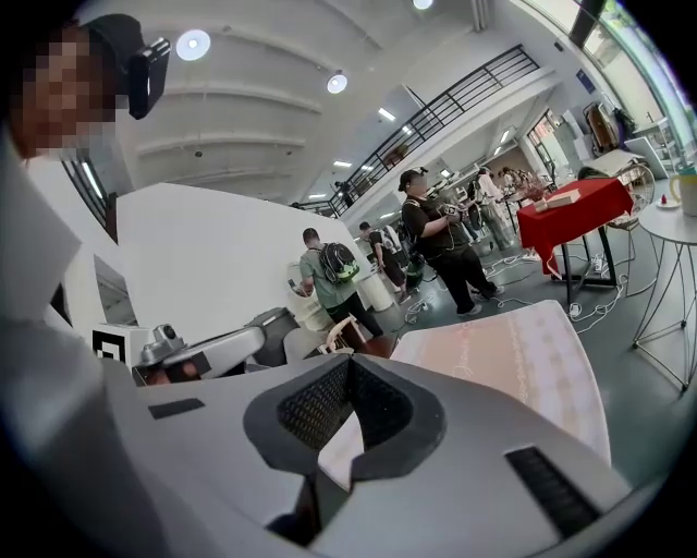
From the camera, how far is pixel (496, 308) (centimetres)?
126.7 centimetres
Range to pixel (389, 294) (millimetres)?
3075 millimetres
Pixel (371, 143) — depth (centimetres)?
576.9 centimetres
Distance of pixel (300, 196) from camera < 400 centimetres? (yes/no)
no
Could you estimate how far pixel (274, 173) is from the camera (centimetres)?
584.5 centimetres
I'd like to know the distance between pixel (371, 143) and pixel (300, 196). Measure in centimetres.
397.4 centimetres
